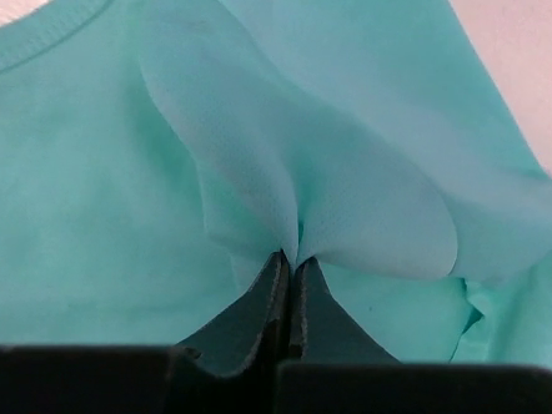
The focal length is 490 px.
- Give me the depth of point (x=9, y=281). (Unit: millimetres)
- 230 millimetres
- Can you tell me which is farther away, point (x=74, y=85) or point (x=451, y=197)?
- point (x=451, y=197)
- In this image, is point (x=395, y=248) over 300 millimetres away from the camera? Write 1 for yes and 0 for no.
- 0
- Of point (x=120, y=112) and point (x=537, y=167), which one is farther from the camera?
- point (x=537, y=167)
- So how far away from us is point (x=551, y=302) in this picture (millimetres)?
- 299 millimetres
